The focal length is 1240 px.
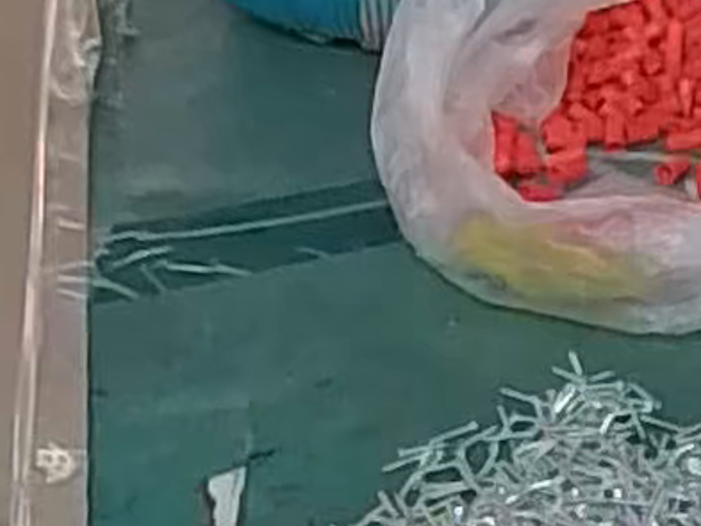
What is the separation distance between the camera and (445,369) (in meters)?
0.546

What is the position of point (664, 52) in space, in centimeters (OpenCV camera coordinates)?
(18.9, -12.9, 74.9)

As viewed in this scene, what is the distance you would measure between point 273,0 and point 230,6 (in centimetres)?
6.1

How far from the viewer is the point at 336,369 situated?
55.4cm

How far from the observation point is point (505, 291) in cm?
56.9

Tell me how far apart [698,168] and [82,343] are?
31.7 centimetres

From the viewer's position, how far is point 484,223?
21.94 inches

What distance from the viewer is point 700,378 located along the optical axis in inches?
20.65

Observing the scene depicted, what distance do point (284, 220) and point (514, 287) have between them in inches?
5.49

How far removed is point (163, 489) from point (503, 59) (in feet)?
1.030

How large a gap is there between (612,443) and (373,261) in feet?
0.581

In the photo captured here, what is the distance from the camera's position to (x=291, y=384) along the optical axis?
21.50 inches

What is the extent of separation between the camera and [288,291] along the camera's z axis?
1.989ft

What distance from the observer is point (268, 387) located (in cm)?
54.7

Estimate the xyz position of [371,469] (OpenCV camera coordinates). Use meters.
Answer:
(0.008, 0.082, 0.501)

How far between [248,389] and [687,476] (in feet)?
0.641

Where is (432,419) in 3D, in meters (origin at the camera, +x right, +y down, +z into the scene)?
(0.034, 0.065, 0.519)

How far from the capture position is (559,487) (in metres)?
0.456
